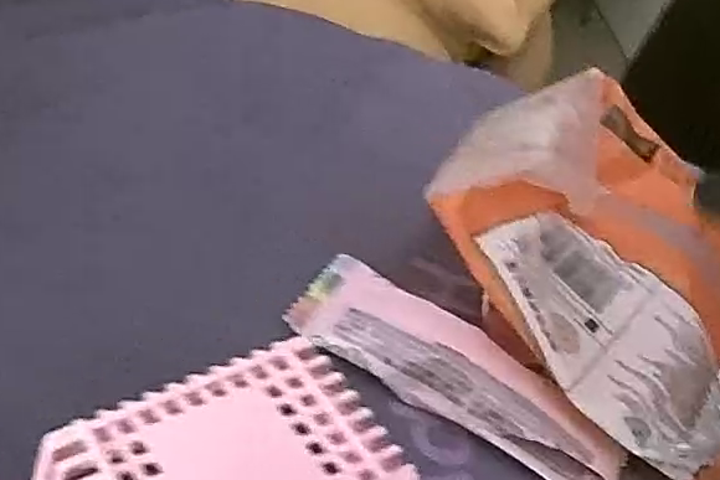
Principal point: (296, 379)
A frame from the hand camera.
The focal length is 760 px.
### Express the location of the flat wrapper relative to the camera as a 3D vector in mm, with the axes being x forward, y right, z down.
228, 46, 9

